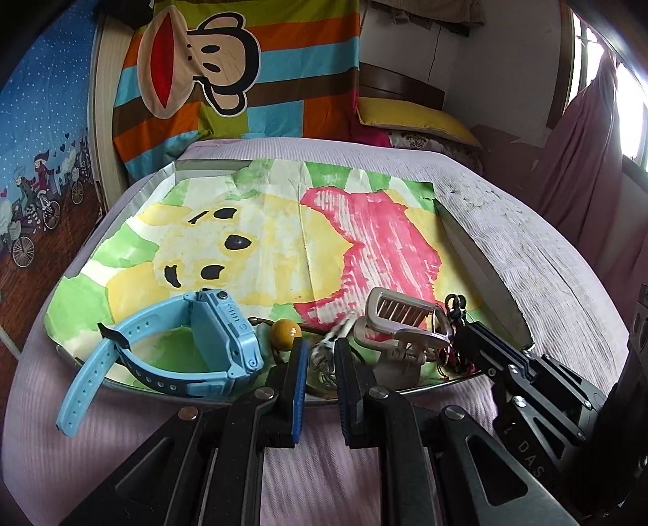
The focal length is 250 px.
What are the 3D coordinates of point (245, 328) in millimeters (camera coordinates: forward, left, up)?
(106, 33, -21)

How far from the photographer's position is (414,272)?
9.09 inches

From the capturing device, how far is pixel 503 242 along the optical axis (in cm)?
29.1

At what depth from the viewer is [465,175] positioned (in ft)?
1.322

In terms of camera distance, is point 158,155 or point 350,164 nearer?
point 350,164

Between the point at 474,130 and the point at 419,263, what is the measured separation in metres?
1.481

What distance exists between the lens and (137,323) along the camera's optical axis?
92mm

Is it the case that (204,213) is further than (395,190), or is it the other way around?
(395,190)

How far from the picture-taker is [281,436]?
65 millimetres

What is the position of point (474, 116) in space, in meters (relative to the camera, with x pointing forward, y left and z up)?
(1.052, -0.941, 1.013)

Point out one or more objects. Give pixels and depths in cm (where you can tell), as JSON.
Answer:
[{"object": "bear-print cloth", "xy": [283, 242], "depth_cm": 21.7}, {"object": "striped monkey-print sheet", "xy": [227, 73]}, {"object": "light blue watch", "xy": [211, 344], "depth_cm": 10.8}, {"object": "yellow bead", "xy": [285, 330], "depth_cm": 13.1}, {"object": "beige hair clip", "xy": [399, 319]}]

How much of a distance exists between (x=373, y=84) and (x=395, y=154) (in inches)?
48.03

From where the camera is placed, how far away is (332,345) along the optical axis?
133 millimetres

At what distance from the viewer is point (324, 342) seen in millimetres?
135

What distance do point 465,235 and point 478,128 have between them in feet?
4.554

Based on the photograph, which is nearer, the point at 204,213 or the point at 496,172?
the point at 204,213

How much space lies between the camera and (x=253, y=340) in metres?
0.106

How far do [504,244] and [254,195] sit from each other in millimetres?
345
